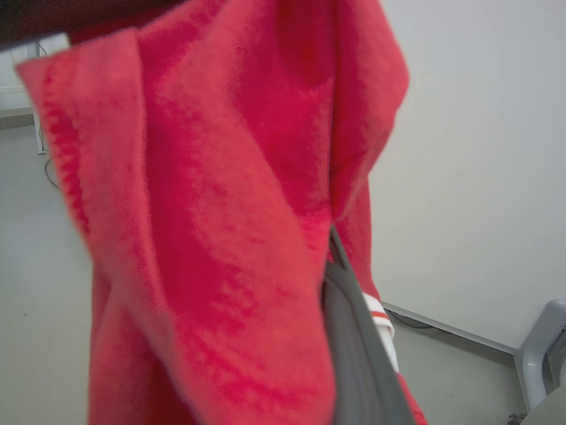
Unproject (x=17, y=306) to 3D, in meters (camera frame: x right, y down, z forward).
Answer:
(-0.685, 0.242, 0.788)

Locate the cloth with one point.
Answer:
[204, 235]

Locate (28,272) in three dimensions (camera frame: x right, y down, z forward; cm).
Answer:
(-74.7, 17.6, 90.0)

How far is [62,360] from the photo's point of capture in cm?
65.9

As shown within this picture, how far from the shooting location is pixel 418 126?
534 mm

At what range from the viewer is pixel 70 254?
3.212 ft

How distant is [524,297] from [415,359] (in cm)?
28.6

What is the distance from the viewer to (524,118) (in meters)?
0.444

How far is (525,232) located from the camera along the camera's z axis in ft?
1.661

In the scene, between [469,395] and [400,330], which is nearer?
[469,395]

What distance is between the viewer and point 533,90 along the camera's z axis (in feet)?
1.390

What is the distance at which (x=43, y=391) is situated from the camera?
59.6cm

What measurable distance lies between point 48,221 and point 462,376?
4.737 feet

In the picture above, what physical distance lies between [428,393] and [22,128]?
2936mm

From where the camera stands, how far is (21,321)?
0.743 meters

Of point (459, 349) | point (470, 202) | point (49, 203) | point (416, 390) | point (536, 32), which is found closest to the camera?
point (536, 32)

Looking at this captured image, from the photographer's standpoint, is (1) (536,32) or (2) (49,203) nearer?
(1) (536,32)

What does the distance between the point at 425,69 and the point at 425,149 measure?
0.146m
